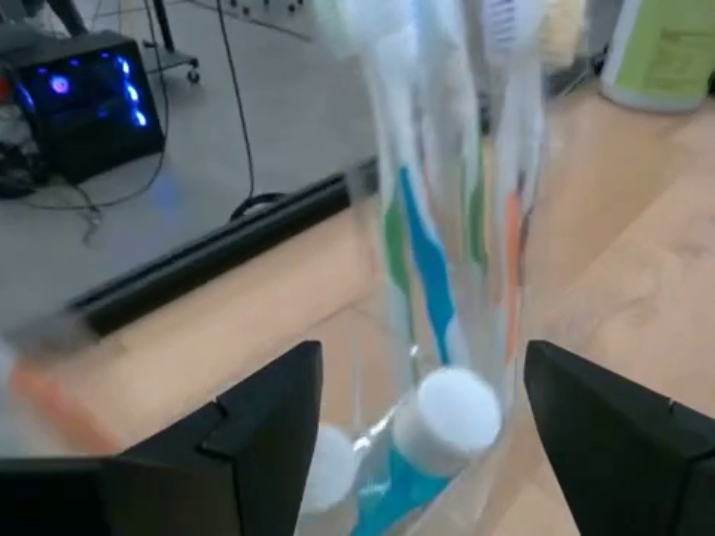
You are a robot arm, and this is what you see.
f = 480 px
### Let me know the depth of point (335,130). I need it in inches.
96 in

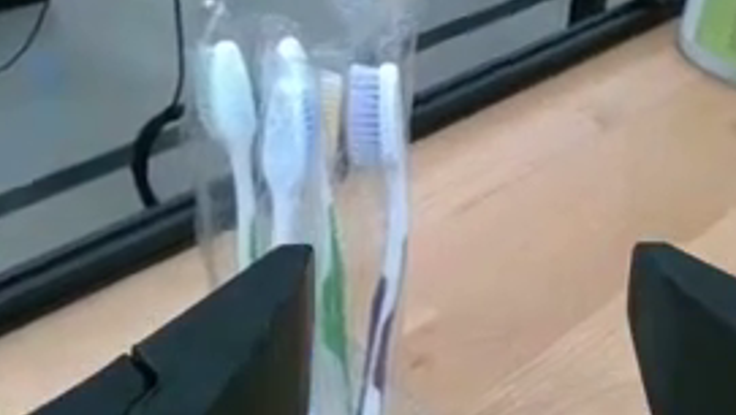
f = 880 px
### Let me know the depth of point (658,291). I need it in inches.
4 in

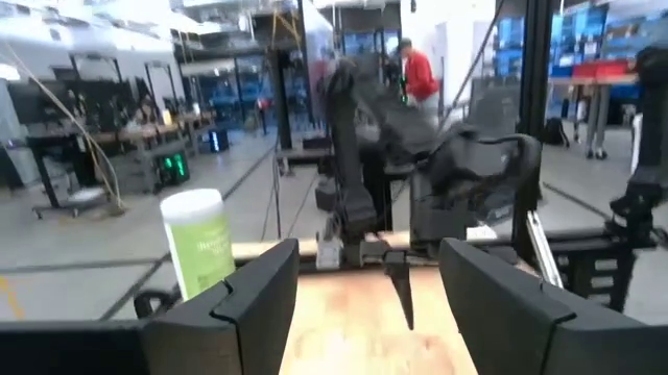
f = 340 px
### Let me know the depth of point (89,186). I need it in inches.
165 in

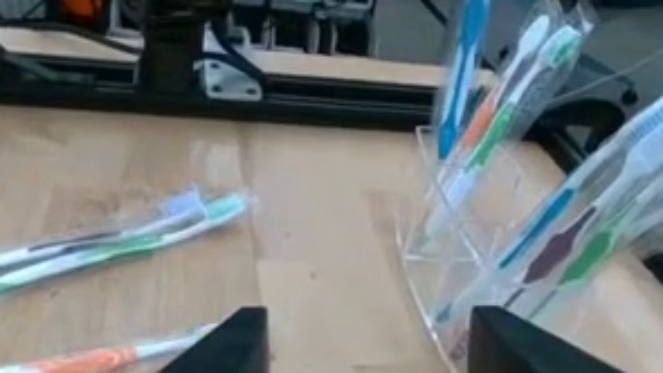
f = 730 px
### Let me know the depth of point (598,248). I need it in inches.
14 in

